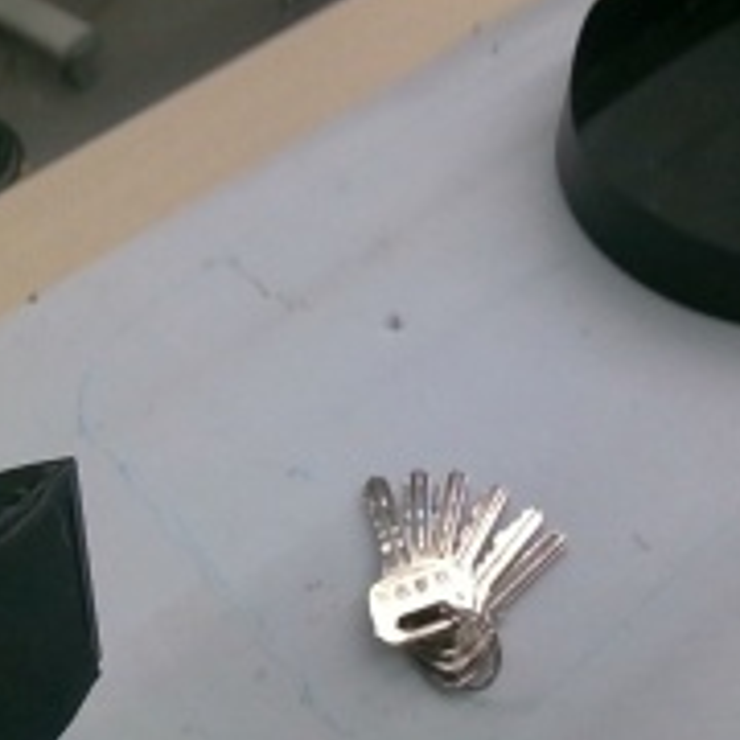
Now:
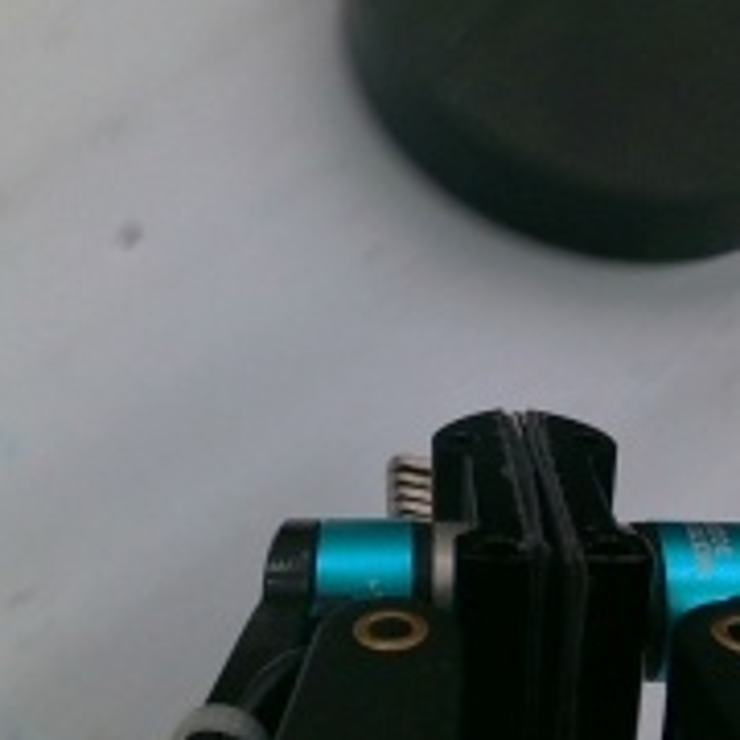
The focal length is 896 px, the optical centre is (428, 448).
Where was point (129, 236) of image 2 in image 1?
[395, 324]
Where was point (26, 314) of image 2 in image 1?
[318, 381]
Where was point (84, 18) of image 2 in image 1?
[360, 173]
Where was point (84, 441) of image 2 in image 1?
[360, 473]
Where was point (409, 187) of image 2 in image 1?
[613, 280]
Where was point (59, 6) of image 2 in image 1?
[342, 166]
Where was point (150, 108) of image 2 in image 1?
[408, 233]
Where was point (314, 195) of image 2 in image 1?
[536, 289]
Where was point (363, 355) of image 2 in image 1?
[579, 408]
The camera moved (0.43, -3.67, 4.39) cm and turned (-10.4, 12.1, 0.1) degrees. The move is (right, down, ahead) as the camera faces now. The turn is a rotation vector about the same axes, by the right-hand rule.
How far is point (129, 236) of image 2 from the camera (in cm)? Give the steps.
Match in image 1: (395, 324)
Lens distortion: small
Corrected for the turn = (395, 324) rotated by (10.4, -12.1, -0.1) degrees = (194, 145)
Disparity in y = 145 − 236 = -91 px
Pixels from centre = 145 − 448 = -303 px
Depth = (focal length × move down − pixels from centre × move ahead) ÷ disparity = (896 × (-3.67) − (-303) × 4.39) ÷ (-91) = (-3288.32 − (-1330.17)) ÷ (-91) = -1958.15 ÷ (-91) = 21.5 cm
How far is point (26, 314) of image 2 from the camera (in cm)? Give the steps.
Match in image 1: (318, 381)
Lens distortion: small
Corrected for the turn = (318, 381) rotated by (10.4, -12.1, -0.1) degrees = (110, 205)
Disparity in y = 205 − 314 = -109 px
Pixels from centre = 205 − 448 = -243 px
Depth = (focal length × move down − pixels from centre × move ahead) ÷ disparity = (896 × (-3.67) − (-243) × 4.39) ÷ (-109) = (-3288.32 − (-1066.77)) ÷ (-109) = -2221.55 ÷ (-109) = 20.4 cm
